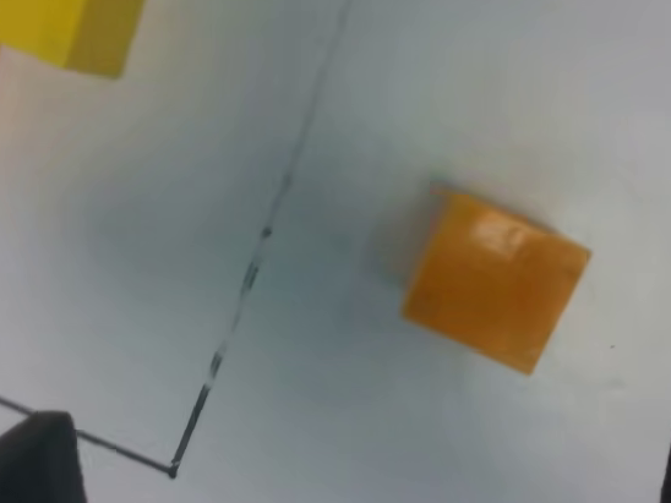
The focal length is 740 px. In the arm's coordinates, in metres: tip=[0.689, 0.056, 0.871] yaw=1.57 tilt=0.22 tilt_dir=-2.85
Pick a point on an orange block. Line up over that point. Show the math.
Orange block: at (495, 280)
Where the gripper would land: (390, 277)
Offset right in the image ~ 0.029 m
Offset up in the image ~ 0.008 m
Image right, in the arm's axes = (cos(yaw), sin(yaw)) = (cos(1.57), sin(1.57)) = (0.001, 1.000)
Image up, in the arm's axes = (-sin(yaw), cos(yaw)) = (-1.000, 0.001)
Move = offset right * image right + offset up * image up = 0.029 * (0.001, 1.000) + 0.008 * (-1.000, 0.001) = (-0.008, 0.029) m
Target = tip + move = (0.689, 0.056) + (-0.008, 0.029) = (0.681, 0.085) m
Length of the move = sqrt((-0.008)**2 + 0.029**2) = 0.030 m
Lined up before the move (within 0.02 m)? 0.030 >= 0.02, so no
